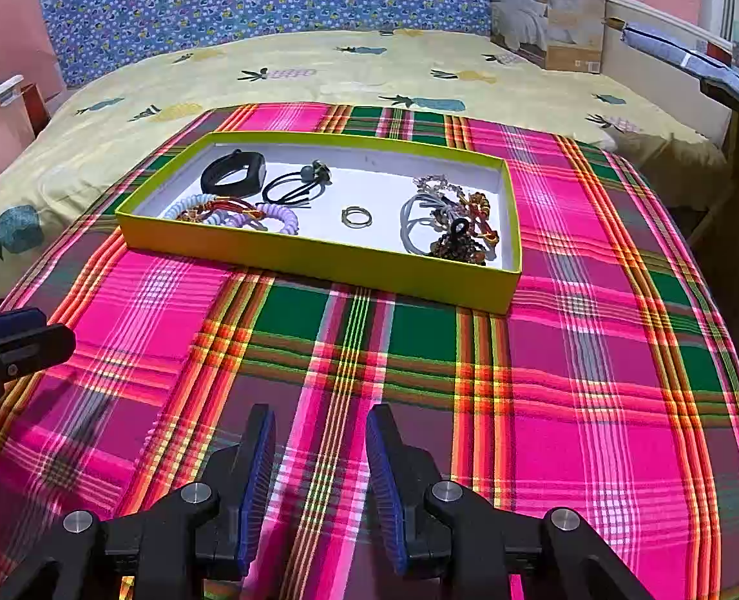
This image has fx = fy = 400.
Q: From the camera, how far is the spot at (x=116, y=557), in inches? Digits only.
A: 2.1
Q: So how much further back is the spot at (x=64, y=175) than the spot at (x=286, y=192), then, in inches? Digits only.
A: 7.5
Q: Of the two, the spot at (x=356, y=262) and the spot at (x=353, y=503), which one is farther back?
A: spot at (x=356, y=262)
Q: From the viewpoint of this shot, is the spot at (x=375, y=39) under 77 in away? True or false?
A: True.
